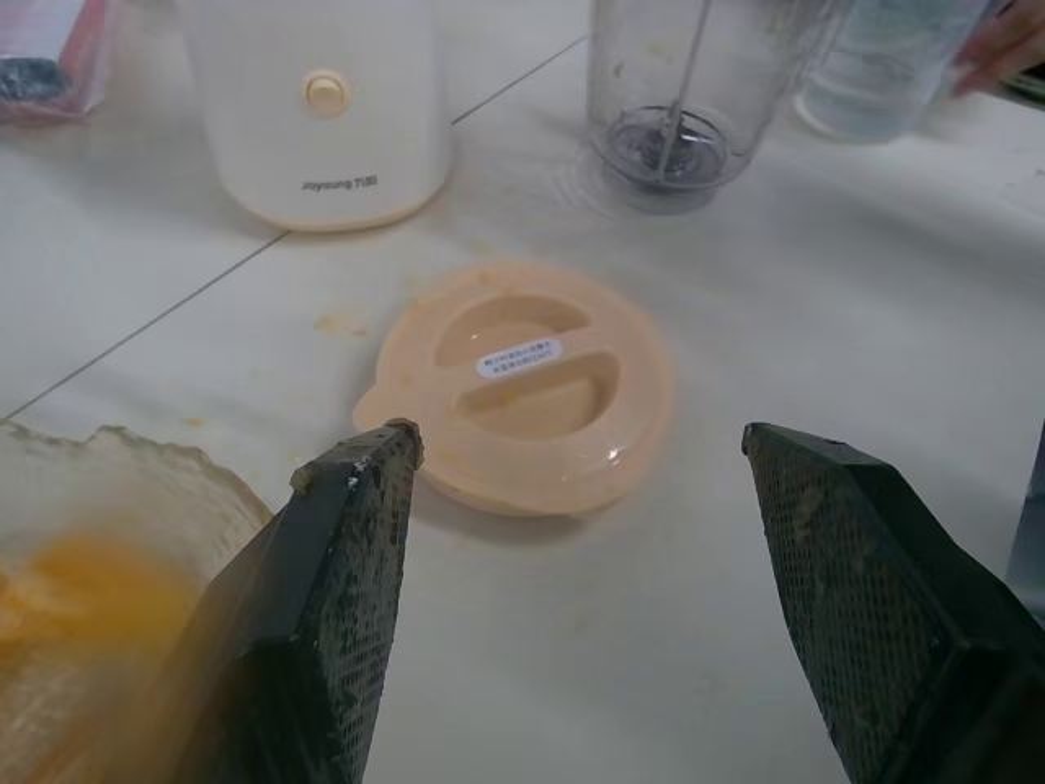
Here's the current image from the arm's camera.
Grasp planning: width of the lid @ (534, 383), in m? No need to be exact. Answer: about 0.13 m
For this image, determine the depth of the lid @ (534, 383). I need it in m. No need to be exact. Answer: about 0.28 m
